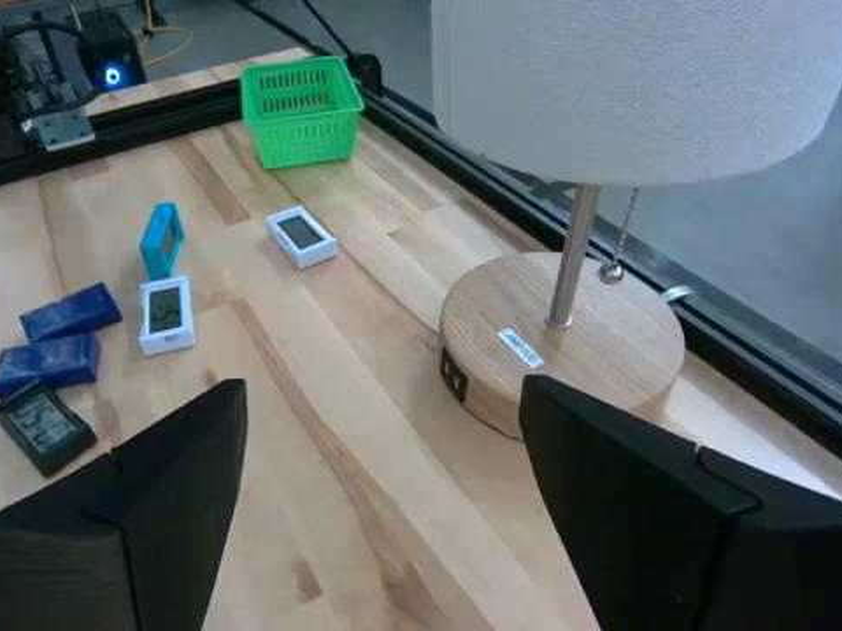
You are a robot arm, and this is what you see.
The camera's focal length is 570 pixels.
Query: How wide is the small white display near 165,295 from the gripper's point of view, in centimeters?
Result: Roughly 3.5 cm
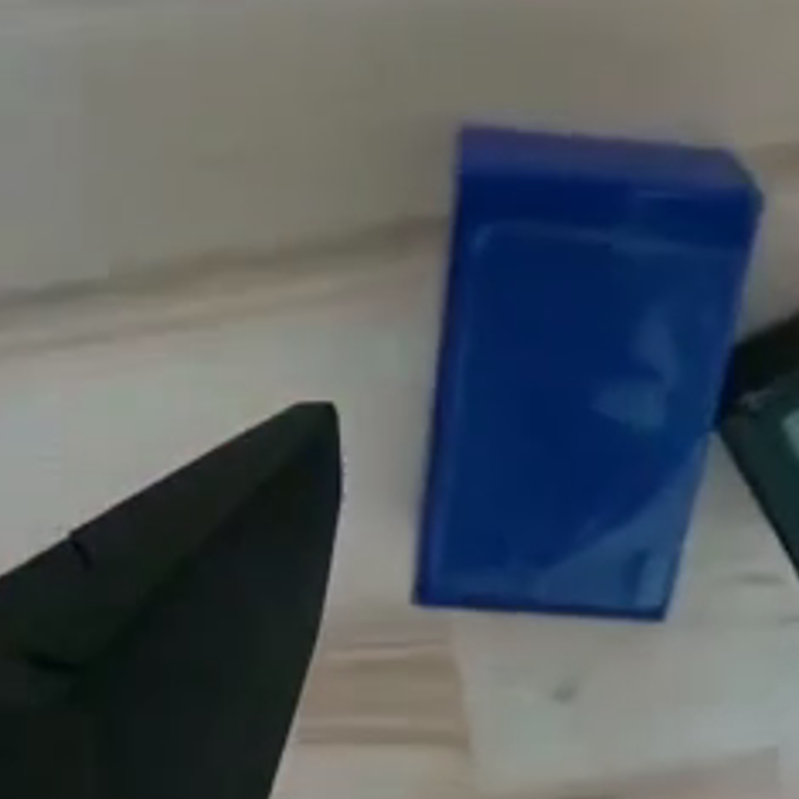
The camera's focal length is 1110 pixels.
Query: How wide is the blue block from the gripper's point of view, in centimeters?
Result: Roughly 3.2 cm
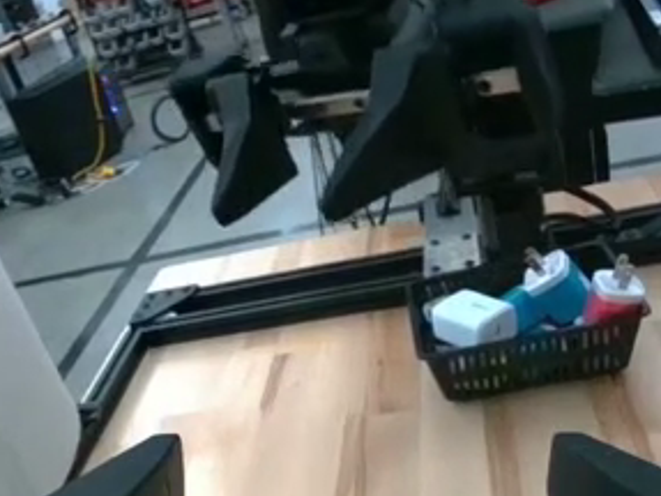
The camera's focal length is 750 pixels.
Query: How wide is the white charger block near 473,321 from the gripper's point of view, in centimeters?
Result: Roughly 5.6 cm
